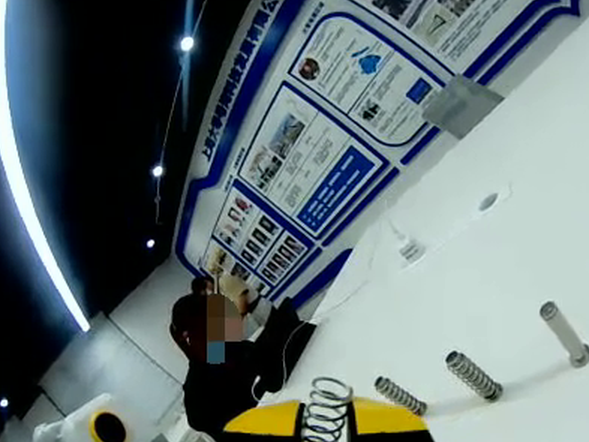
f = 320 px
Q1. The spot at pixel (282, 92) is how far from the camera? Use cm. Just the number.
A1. 245

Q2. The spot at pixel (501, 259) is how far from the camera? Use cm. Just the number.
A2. 30

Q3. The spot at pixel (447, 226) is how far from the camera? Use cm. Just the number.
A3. 53

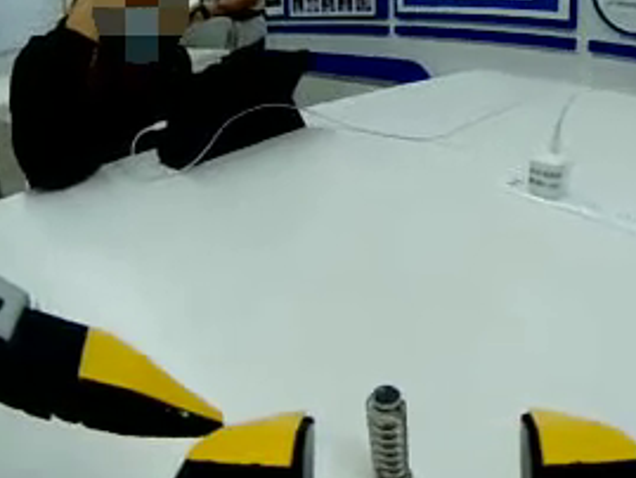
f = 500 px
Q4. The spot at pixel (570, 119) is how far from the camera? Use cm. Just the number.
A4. 70

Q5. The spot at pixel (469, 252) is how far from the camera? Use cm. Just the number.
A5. 38

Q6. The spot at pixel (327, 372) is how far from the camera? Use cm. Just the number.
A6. 28

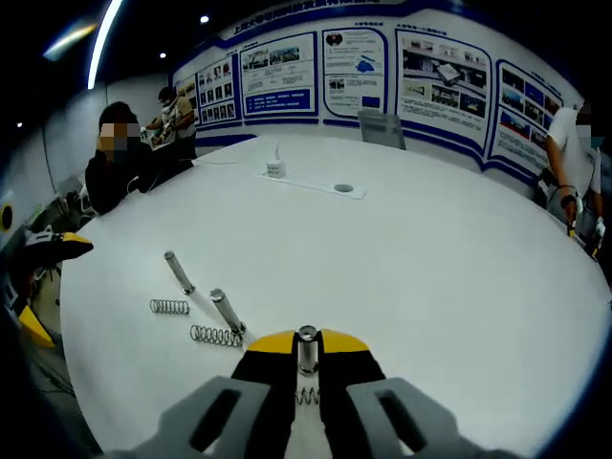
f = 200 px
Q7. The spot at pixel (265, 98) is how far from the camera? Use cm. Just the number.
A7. 212

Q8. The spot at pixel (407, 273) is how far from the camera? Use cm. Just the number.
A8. 22

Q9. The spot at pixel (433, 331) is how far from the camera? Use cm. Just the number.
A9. 16

